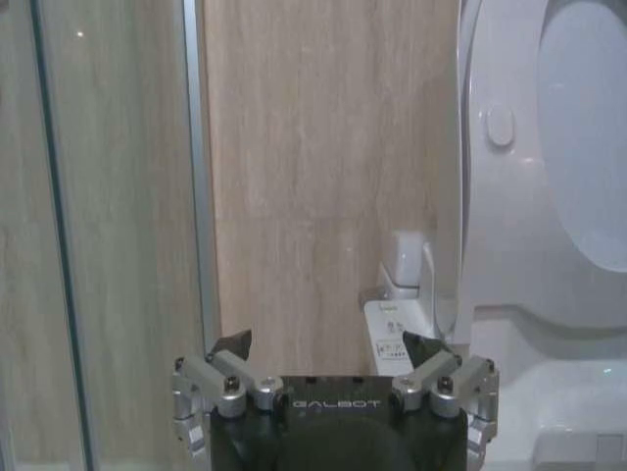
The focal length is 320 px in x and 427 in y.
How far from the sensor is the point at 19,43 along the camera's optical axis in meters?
0.674

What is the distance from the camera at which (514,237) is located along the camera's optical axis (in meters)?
0.373

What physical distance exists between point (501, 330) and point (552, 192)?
0.141m

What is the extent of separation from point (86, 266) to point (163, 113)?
0.323 m

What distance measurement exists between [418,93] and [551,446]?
52.7cm

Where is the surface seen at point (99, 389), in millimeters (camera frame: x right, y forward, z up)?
(-524, 756, -270)

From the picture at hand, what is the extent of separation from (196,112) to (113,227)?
0.904 feet

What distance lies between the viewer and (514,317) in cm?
40.9

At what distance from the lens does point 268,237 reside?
724mm

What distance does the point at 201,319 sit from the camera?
28.56 inches

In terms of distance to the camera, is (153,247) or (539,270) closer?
(539,270)

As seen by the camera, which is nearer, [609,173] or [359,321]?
[609,173]

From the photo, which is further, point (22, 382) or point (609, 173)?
point (22, 382)

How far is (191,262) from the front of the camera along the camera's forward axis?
70.9cm

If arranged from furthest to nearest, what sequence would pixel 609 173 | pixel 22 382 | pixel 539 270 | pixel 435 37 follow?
pixel 22 382
pixel 435 37
pixel 609 173
pixel 539 270

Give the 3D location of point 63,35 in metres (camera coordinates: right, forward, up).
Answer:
(-0.541, 0.671, 0.322)

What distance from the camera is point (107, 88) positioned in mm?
682

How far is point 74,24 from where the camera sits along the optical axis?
0.667 meters

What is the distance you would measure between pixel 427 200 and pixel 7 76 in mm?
933

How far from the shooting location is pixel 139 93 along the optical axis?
679mm

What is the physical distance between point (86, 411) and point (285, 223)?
0.595 m

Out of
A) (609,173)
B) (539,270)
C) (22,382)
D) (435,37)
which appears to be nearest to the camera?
(539,270)

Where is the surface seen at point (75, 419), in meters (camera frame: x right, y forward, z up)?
(-0.589, 0.767, -0.330)
